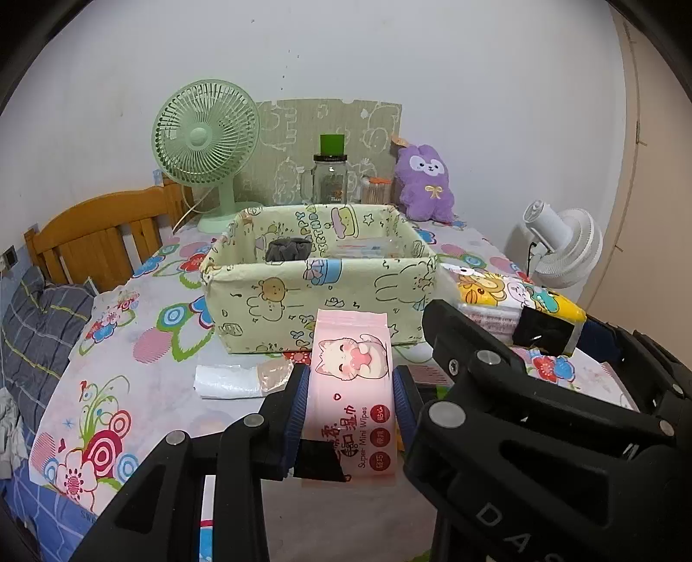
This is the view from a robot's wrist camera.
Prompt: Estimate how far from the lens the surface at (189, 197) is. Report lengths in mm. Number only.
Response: 585

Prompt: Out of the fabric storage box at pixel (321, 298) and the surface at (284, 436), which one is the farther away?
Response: fabric storage box at pixel (321, 298)

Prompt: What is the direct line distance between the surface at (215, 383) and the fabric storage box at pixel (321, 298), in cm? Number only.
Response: 11.6

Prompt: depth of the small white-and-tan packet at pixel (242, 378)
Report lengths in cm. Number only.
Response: 20.4

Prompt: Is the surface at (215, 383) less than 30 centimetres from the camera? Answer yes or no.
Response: Yes

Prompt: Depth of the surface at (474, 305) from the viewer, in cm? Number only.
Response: 9.3

